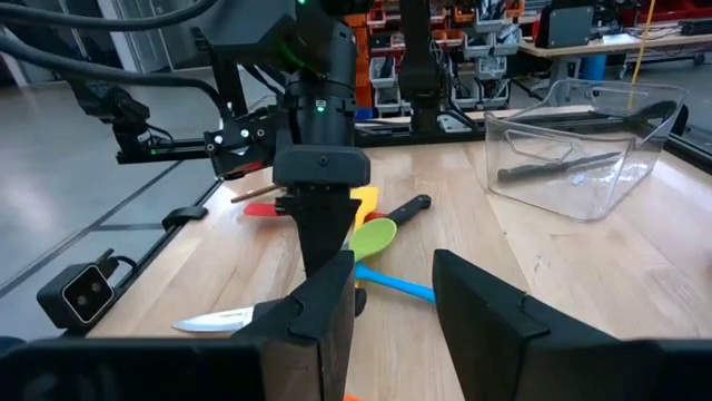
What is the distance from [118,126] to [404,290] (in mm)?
680

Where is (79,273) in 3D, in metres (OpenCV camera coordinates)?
(-0.265, 0.068, 0.338)

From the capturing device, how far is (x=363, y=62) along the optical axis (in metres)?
2.328

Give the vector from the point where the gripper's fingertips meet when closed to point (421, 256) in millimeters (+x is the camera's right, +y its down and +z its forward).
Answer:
(57, 42, 285)

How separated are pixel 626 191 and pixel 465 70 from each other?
6.093ft

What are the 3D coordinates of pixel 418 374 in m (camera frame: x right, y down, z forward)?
(0.045, 0.131, 0.272)

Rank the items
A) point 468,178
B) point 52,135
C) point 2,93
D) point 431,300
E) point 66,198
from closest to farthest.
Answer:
1. point 431,300
2. point 468,178
3. point 66,198
4. point 52,135
5. point 2,93

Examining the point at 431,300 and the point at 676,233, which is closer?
the point at 431,300

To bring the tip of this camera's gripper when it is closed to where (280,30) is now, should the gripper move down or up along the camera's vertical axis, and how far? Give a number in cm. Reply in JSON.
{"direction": "up", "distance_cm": 11.6}

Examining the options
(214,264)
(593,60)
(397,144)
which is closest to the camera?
(214,264)

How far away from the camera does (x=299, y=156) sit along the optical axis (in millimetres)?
205

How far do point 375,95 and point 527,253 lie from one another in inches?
79.75

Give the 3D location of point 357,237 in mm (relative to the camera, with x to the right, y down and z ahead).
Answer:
(-1, 38, 385)

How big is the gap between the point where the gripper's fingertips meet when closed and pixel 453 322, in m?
0.027

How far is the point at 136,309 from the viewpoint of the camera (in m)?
0.365

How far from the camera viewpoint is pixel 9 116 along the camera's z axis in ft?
16.519

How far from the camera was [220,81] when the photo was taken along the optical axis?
25.36 inches

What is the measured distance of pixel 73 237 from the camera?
219.2cm

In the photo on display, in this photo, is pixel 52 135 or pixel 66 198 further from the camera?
pixel 52 135

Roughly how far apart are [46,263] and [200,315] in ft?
7.521

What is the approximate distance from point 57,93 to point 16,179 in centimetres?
316.3

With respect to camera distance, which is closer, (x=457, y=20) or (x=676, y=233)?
(x=676, y=233)

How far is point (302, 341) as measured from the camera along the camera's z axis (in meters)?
0.056

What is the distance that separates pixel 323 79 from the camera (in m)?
0.264

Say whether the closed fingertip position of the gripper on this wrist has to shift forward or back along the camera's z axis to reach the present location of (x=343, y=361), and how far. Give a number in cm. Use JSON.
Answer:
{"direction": "back", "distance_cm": 2.8}

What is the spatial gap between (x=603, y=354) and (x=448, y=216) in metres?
0.424

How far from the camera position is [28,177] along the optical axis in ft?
10.351
